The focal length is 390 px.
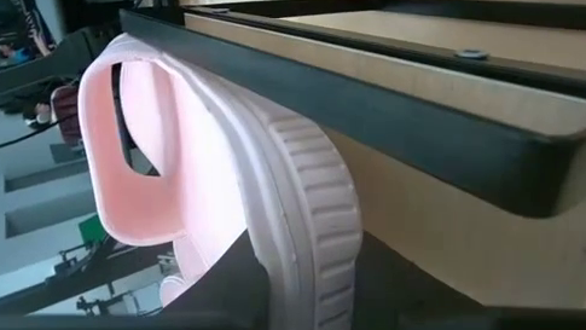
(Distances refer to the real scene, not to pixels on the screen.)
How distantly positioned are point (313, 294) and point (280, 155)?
0.03 metres

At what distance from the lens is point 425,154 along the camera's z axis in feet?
0.23

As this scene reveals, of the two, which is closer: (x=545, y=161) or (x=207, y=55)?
(x=545, y=161)

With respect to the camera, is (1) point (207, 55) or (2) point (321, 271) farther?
(1) point (207, 55)

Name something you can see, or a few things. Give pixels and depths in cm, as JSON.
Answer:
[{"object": "shelf", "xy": [390, 98], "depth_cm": 7.1}]

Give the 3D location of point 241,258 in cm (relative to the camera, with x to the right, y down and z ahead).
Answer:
(-1.0, 1.8, 7.8)

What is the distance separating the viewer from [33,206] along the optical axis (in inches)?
155.53

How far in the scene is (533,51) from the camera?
0.21 metres

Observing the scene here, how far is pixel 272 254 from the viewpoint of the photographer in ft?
0.26

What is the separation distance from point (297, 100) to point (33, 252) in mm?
4493

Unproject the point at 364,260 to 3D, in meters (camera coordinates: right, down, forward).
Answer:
(0.014, 0.019, 0.081)

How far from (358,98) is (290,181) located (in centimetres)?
2.3

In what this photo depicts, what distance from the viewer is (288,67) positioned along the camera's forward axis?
3.50 inches

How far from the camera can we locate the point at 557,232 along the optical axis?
0.22m

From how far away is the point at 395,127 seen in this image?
72mm

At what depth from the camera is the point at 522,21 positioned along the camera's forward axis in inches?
8.31

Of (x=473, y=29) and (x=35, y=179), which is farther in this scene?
(x=35, y=179)

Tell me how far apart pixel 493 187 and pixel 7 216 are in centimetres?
485.0
